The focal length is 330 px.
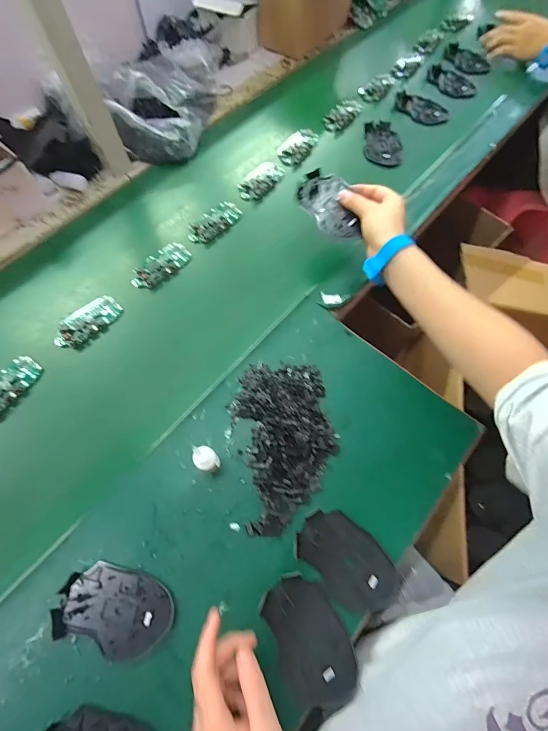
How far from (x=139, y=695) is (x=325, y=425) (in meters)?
0.325

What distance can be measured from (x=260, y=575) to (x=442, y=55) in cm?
111.7

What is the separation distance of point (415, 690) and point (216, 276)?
51.3cm

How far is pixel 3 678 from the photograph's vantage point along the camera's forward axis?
1.075 ft

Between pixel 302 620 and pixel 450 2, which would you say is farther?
pixel 450 2

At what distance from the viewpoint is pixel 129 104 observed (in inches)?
22.59

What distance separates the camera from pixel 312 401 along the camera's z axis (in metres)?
0.430

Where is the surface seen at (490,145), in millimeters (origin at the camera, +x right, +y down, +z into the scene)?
(420, -426, 648)

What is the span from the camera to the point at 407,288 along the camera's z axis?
16.29 inches

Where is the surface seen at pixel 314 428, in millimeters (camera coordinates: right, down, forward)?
(50, 78, 415)

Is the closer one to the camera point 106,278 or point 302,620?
point 302,620

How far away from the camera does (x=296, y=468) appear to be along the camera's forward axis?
0.397 metres

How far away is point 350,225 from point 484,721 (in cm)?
49.7

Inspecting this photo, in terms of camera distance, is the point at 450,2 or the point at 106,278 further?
the point at 450,2

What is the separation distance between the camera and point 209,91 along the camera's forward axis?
26.68 inches

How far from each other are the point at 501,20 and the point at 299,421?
3.436 feet

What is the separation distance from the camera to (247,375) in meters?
0.451

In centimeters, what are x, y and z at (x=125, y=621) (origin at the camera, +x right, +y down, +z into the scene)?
(-15.3, 26.4, 34.4)

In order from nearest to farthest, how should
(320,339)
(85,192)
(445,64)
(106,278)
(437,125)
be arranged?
1. (320,339)
2. (106,278)
3. (85,192)
4. (437,125)
5. (445,64)

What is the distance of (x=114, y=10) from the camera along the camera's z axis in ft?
2.224

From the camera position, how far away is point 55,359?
1.555 ft

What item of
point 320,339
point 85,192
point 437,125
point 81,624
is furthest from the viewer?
point 437,125

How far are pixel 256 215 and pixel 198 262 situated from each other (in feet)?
0.444
